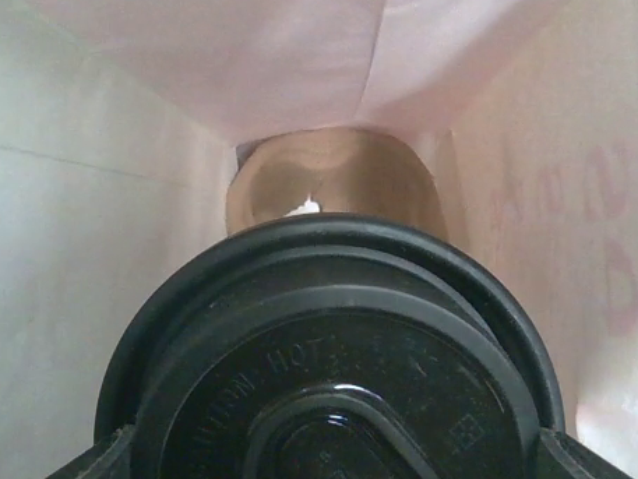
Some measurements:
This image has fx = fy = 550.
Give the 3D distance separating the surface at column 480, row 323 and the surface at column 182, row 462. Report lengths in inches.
2.3 in

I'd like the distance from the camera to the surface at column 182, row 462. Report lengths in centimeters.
8.8 cm

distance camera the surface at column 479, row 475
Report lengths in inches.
3.5 in

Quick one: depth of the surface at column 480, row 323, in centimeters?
10.0 cm

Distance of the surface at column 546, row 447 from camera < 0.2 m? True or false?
true

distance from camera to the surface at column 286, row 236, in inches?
3.8 in

